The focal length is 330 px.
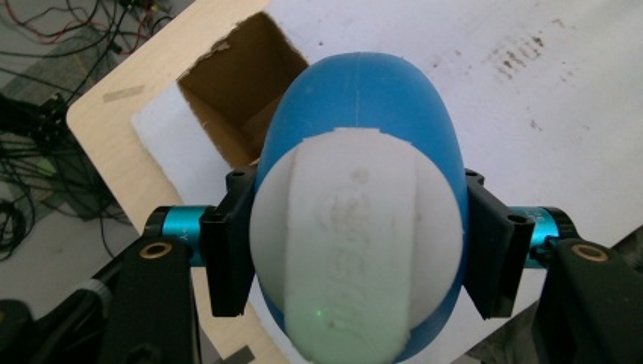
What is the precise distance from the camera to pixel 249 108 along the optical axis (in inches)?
15.89

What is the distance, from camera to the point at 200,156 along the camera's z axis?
439 mm

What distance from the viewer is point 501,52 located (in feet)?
1.321

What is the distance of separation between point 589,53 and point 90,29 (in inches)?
61.80

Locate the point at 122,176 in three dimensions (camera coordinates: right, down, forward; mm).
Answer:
(-281, -6, 463)

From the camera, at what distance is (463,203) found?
87 millimetres

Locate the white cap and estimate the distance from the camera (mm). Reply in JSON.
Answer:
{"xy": [357, 243], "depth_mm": 58}

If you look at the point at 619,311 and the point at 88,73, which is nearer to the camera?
the point at 619,311

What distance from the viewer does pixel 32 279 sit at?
47.50 inches

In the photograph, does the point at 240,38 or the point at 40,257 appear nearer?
the point at 240,38

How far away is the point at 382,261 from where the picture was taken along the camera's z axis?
2.26 inches

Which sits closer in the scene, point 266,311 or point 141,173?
point 266,311

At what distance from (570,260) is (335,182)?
51 millimetres

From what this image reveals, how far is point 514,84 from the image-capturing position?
1.304 ft

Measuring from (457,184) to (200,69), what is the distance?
0.846ft

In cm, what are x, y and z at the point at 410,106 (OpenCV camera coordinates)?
(2.3, -1.9, 8.5)

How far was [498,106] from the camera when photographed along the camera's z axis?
1.304ft
